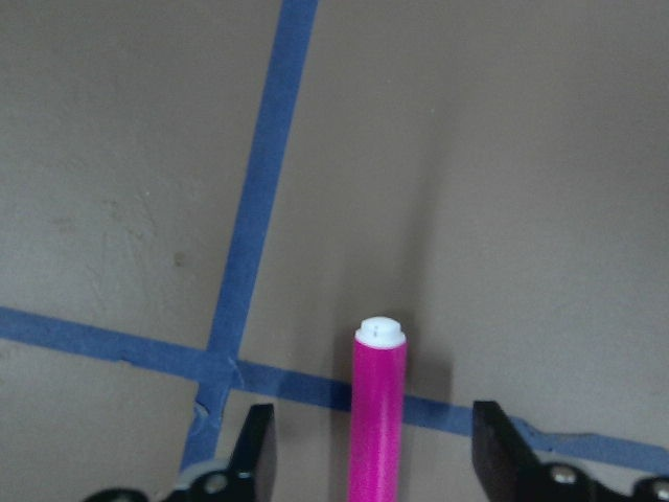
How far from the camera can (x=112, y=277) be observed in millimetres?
147

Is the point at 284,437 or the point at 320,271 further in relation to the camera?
the point at 320,271

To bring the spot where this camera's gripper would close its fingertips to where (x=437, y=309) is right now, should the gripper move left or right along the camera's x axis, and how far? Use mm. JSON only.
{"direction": "right", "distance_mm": 20}

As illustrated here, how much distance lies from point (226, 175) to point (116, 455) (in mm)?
98

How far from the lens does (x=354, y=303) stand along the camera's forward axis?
0.153 metres

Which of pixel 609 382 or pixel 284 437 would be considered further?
pixel 609 382

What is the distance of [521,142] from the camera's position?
14.7cm

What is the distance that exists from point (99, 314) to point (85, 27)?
0.275ft

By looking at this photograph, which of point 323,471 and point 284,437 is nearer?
point 284,437

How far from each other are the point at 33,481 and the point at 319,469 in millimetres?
93

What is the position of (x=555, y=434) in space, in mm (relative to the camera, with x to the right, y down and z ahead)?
(72, 63, 163)

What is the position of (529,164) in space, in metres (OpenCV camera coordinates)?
(0.058, -0.026, 0.148)

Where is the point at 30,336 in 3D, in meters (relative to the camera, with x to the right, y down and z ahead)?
(-0.096, 0.027, 0.148)

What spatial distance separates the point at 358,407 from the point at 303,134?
0.279 ft

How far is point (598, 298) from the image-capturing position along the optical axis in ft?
0.512

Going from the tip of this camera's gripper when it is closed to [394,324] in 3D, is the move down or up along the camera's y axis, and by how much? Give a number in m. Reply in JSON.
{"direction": "up", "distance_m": 0.037}

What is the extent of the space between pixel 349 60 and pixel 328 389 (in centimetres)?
10.2

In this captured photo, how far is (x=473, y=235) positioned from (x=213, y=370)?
92 mm

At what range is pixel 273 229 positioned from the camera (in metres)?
0.148

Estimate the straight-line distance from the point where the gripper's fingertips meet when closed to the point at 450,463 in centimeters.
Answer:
2.9

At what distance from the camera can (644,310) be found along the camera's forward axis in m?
0.158

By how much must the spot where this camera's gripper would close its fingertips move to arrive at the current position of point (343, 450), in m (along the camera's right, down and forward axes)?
(-0.010, 0.007, 0.001)

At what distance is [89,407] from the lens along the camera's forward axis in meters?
0.154

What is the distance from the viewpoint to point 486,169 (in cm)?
14.8

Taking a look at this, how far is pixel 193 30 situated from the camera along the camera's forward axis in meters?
0.138
